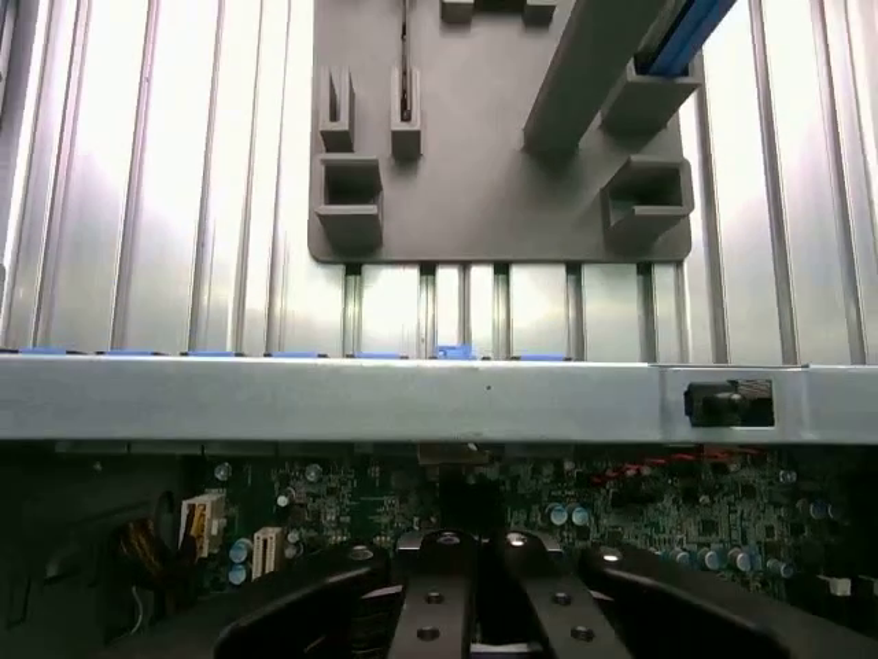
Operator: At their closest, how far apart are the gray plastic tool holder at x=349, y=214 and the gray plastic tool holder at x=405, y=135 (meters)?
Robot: ~0.02 m
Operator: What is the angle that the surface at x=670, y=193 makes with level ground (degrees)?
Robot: ~78°
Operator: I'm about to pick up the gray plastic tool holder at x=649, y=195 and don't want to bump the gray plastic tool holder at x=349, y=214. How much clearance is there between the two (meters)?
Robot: ~0.12 m
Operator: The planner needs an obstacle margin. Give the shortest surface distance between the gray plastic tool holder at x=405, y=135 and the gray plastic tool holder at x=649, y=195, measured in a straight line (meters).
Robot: ~0.10 m
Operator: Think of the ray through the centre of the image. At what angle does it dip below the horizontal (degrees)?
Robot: ~79°
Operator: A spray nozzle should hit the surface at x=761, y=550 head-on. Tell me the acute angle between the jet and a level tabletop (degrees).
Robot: ~88°
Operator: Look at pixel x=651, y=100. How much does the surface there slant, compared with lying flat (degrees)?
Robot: ~85°
